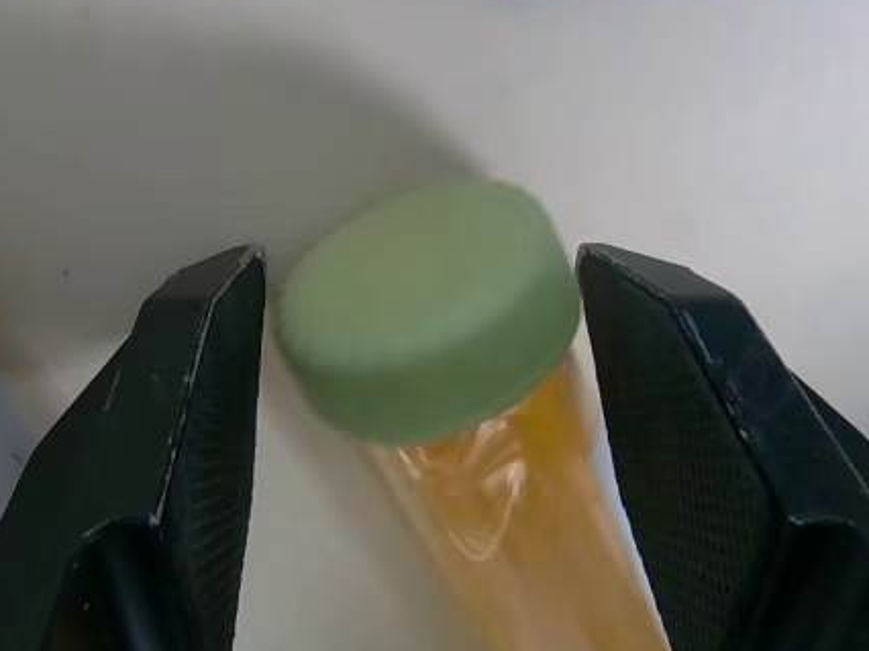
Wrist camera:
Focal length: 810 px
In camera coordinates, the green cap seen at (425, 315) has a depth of 3.8 inches.
